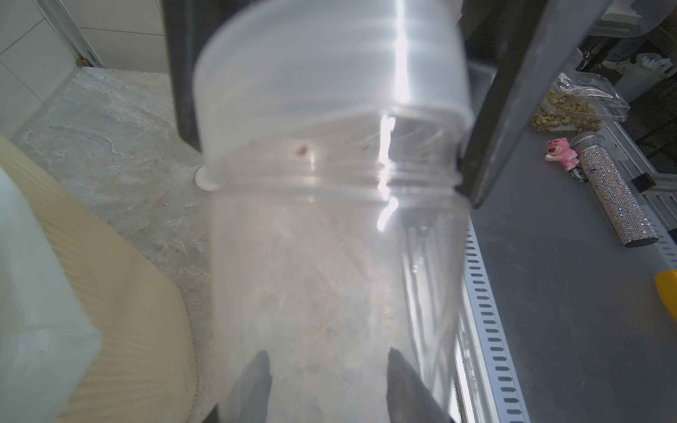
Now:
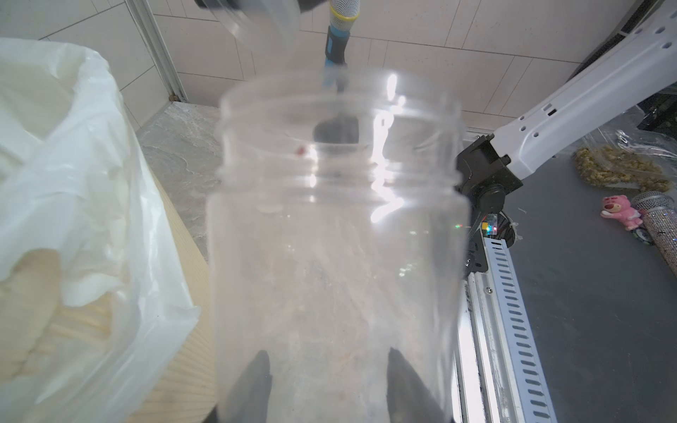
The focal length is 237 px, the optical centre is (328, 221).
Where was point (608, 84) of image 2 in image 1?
moved
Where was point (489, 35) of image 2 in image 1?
out of view
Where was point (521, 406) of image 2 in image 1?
[481, 348]
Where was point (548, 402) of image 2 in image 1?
[502, 336]
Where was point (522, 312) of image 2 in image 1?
[478, 260]
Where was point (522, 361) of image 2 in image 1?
[479, 304]
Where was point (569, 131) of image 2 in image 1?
moved
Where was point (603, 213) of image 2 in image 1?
[547, 156]
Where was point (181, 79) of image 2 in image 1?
[87, 38]
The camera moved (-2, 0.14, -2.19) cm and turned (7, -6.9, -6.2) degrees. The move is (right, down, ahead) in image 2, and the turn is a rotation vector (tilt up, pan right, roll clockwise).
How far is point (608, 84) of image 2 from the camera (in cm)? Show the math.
Same point in image 1: it moved, so can't triangulate
Depth by eye: about 25.8 cm
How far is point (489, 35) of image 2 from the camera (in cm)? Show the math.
Same point in image 1: out of view, so can't triangulate
Depth by eye: about 49.6 cm
